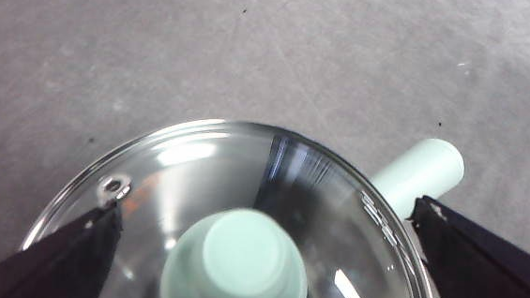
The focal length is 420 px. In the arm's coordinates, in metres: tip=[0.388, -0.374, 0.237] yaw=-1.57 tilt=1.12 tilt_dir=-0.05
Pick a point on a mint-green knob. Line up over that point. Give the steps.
Mint-green knob: pixel (234, 276)
Spot straight below the gripper: (263, 257)
Gap right in the image ~ -0.010 m
Gap up in the image ~ -0.007 m
Image right, in the arm's axes = (cos(yaw), sin(yaw)) = (cos(-1.57), sin(-1.57)) = (0.001, -1.000)
Image up, in the arm's axes = (-sin(yaw), cos(yaw)) = (1.000, 0.001)
Move = gap right * image right + gap up * image up = -0.010 * (0.001, -1.000) + (-0.007) * (1.000, 0.001) = (-0.007, 0.010) m
Goal = tip + move = (0.388, -0.374) + (-0.007, 0.010) = (0.381, -0.364) m
Distance to move = sqrt((-0.007)**2 + 0.010**2) = 0.012 m
Lined up to begin with (within 0.02 m)? 0.012 < 0.02, so yes
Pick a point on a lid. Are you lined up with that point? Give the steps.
Lid: pixel (177, 179)
Spot straight below the gripper: (263, 257)
Gap right in the image ~ -0.037 m
Gap up in the image ~ 0.045 m
Image right, in the arm's axes = (cos(yaw), sin(yaw)) = (cos(-1.57), sin(-1.57)) = (0.001, -1.000)
Image up, in the arm's axes = (-sin(yaw), cos(yaw)) = (1.000, 0.001)
Move = gap right * image right + gap up * image up = -0.037 * (0.001, -1.000) + 0.045 * (1.000, 0.001) = (0.045, 0.037) m
Goal = tip + move = (0.388, -0.374) + (0.045, 0.037) = (0.433, -0.337) m
Distance to move = sqrt(0.045**2 + 0.037**2) = 0.058 m
Lined up (within 0.02 m)? 0.058 >= 0.02, so no
